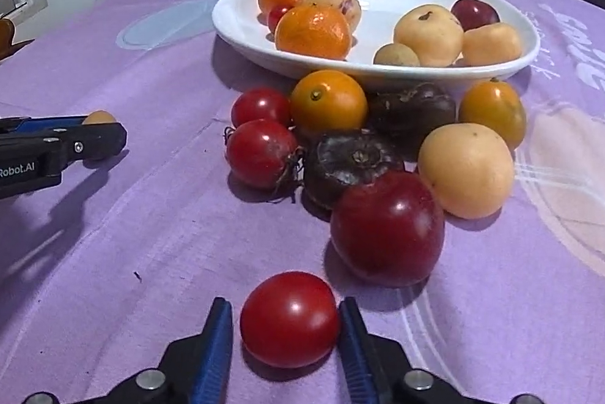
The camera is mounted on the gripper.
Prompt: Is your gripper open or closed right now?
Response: The gripper is open, with its fingers on either side of a round red item.

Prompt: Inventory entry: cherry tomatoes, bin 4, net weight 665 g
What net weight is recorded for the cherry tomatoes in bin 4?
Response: The recorded net weight is 665 g.

Prompt: Before I pick it up, is the red tomato at pixel [288, 319] wider than 0.5 inches?
Response: Yes

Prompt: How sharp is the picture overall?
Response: Fairly clear, slightly soft

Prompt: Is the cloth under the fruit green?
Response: No, the cloth is purple.

